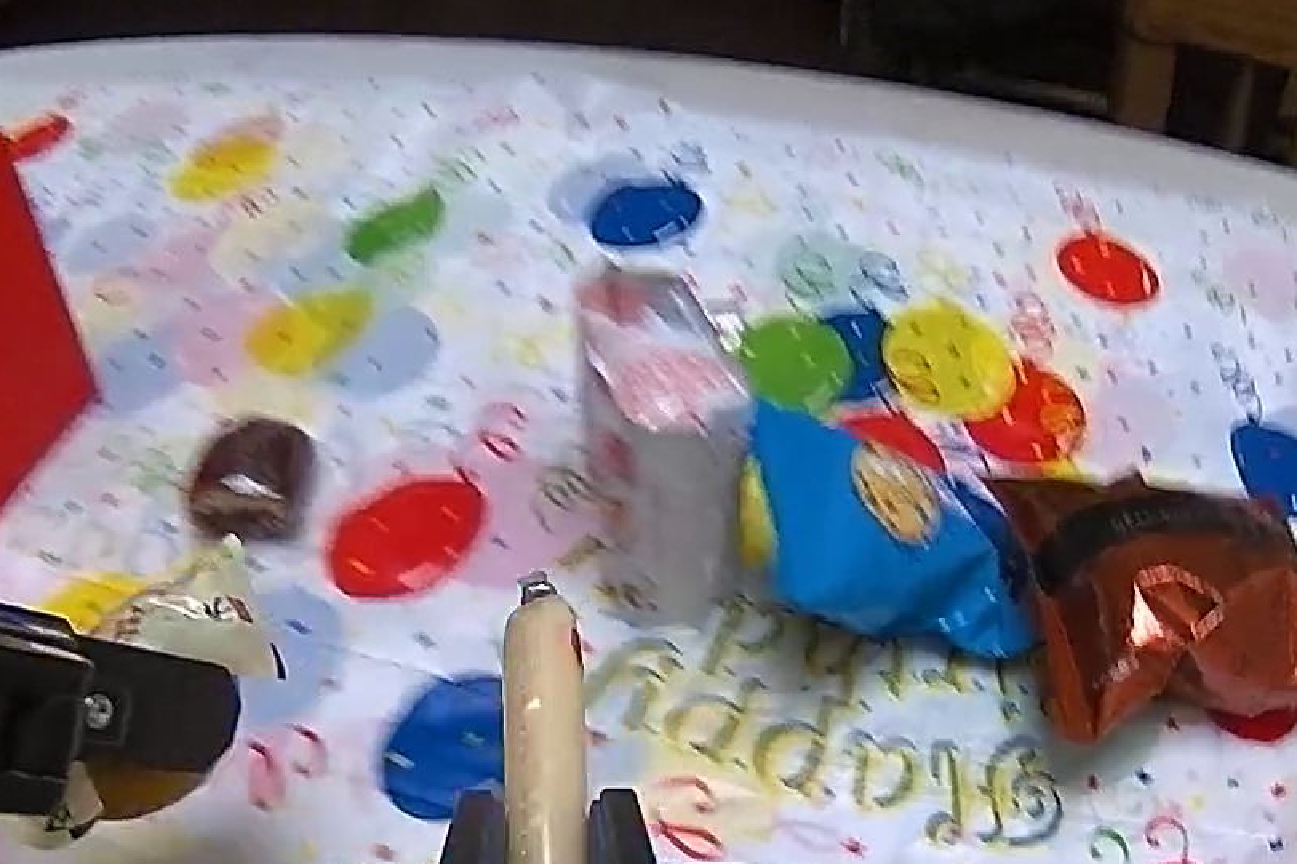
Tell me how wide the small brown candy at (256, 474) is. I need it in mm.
Best guess: 33 mm.
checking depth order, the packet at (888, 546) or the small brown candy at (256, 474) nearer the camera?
The packet is closer.
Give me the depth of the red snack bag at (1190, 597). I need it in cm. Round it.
It's about 25 cm away.
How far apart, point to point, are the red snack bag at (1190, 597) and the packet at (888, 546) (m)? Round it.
My estimate is 0.07 m.
